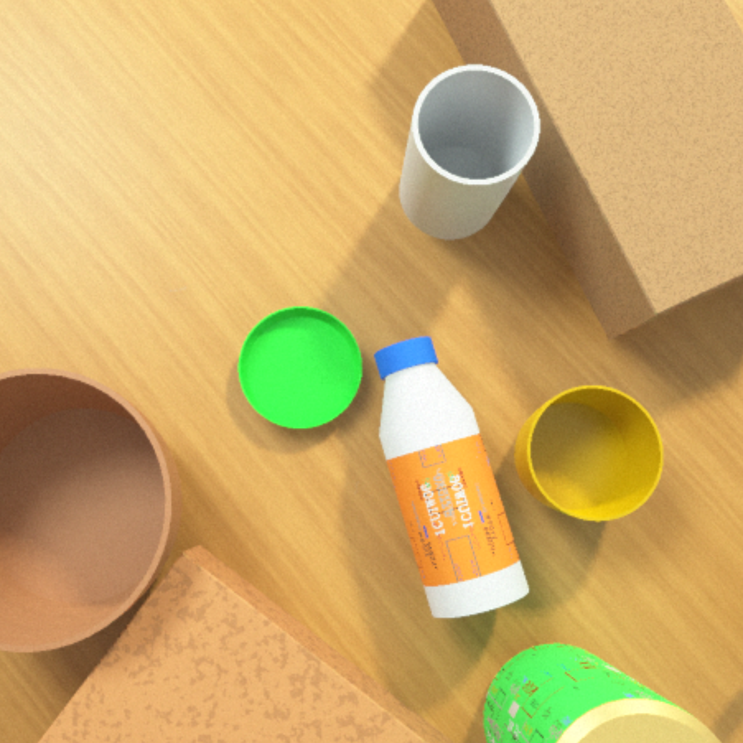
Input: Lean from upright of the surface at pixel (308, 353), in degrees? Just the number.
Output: 90
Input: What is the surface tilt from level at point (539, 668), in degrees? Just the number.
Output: 90
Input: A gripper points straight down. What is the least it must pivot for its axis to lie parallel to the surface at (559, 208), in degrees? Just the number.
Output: 0
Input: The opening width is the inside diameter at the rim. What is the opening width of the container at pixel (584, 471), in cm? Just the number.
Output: 6
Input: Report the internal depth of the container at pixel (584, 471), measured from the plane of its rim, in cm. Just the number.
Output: 3
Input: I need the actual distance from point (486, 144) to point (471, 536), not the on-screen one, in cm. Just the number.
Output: 21
